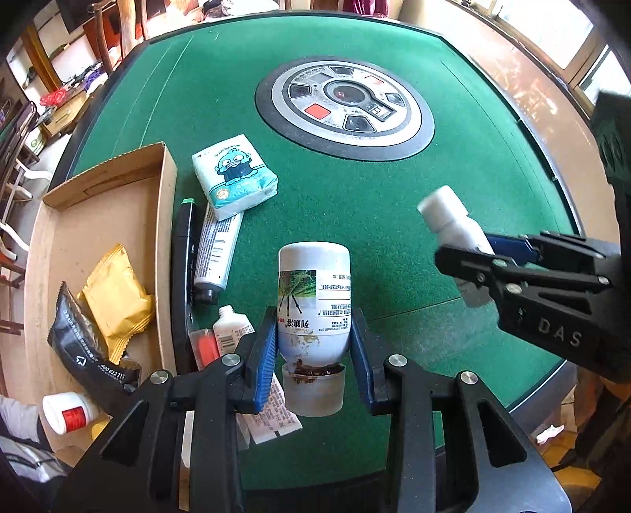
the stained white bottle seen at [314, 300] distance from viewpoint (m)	0.098
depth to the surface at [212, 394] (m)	0.061
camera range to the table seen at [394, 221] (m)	0.193
